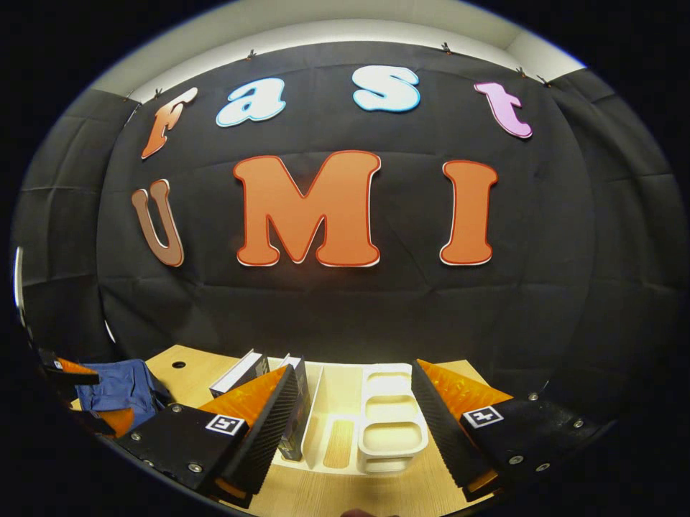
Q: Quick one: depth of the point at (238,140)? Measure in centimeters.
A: 45.0
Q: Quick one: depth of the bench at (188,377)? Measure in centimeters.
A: 49.1
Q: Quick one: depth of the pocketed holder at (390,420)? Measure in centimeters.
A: 24.6
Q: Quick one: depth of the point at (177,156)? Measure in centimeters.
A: 45.3
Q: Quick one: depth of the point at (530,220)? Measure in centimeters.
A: 44.0
